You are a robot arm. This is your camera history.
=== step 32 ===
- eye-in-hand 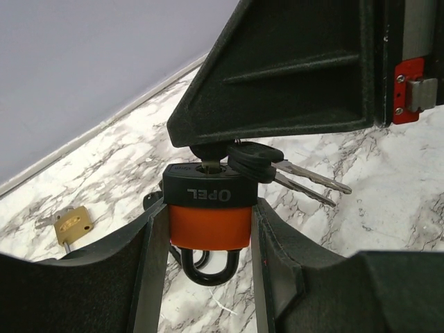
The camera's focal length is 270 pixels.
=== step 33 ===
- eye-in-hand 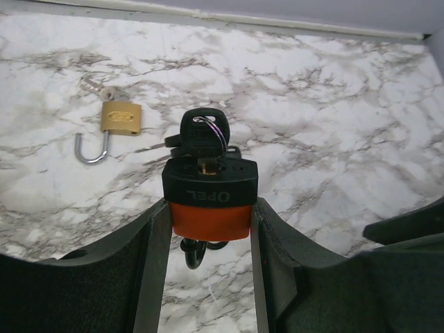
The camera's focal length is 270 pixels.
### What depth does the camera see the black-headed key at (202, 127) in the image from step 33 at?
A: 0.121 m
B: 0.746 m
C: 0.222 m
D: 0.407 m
A

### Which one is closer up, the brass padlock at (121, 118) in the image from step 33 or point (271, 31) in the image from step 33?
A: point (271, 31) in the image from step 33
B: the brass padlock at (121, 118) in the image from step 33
B

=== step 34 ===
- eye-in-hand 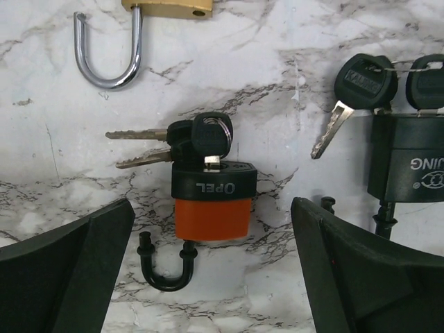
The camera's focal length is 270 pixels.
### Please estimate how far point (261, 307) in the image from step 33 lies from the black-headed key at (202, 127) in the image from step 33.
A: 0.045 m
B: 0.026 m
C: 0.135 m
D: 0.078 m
D

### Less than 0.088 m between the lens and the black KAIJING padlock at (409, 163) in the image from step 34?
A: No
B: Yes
A

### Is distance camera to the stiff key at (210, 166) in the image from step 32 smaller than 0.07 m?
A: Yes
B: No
B

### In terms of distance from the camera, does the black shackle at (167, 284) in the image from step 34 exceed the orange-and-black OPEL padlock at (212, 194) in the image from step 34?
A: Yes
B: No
A

